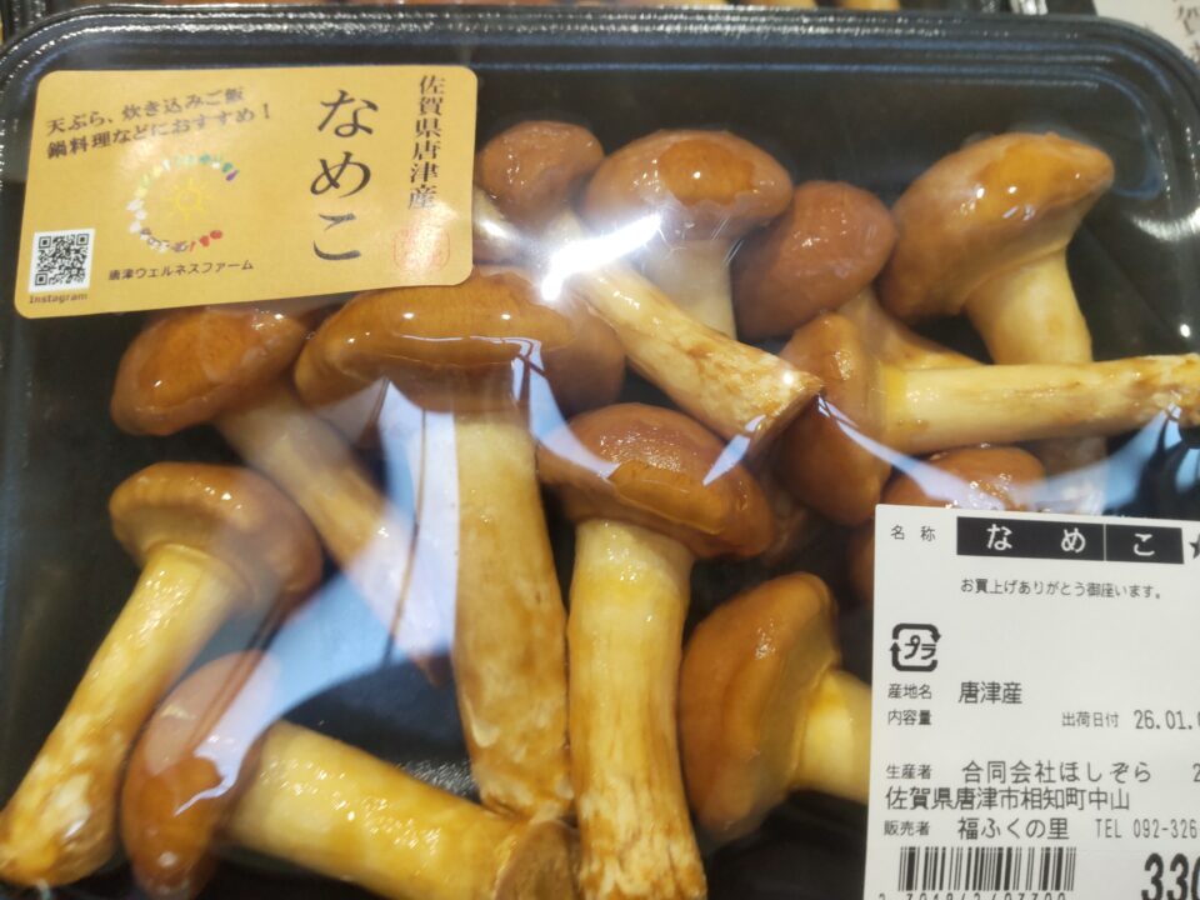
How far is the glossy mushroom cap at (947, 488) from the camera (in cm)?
13.8
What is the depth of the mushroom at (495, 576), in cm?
12.5
